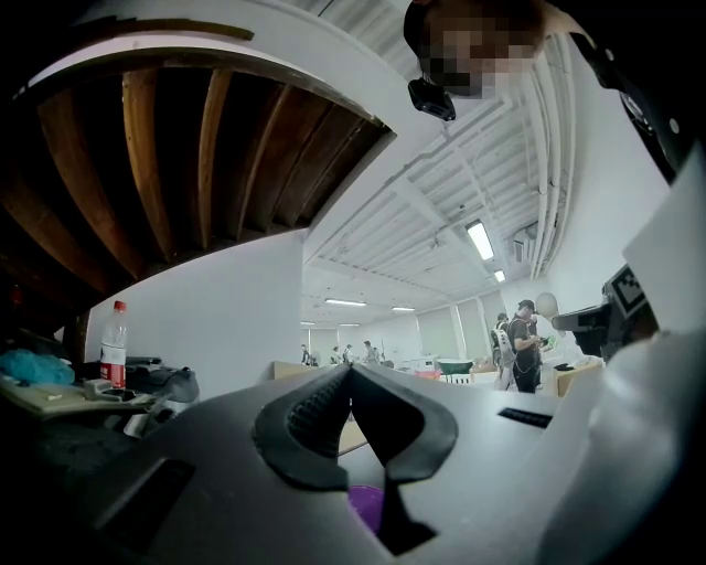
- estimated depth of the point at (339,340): 5.202 m
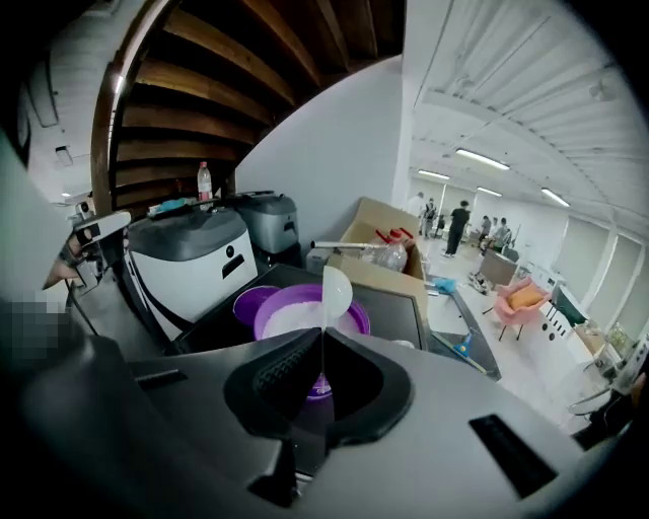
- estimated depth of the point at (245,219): 1.022 m
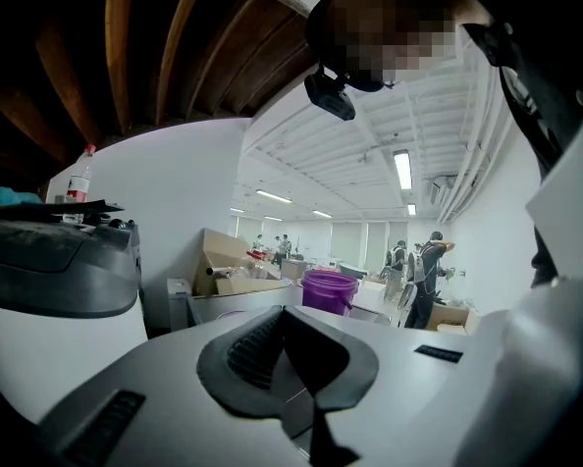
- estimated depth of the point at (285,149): 2.288 m
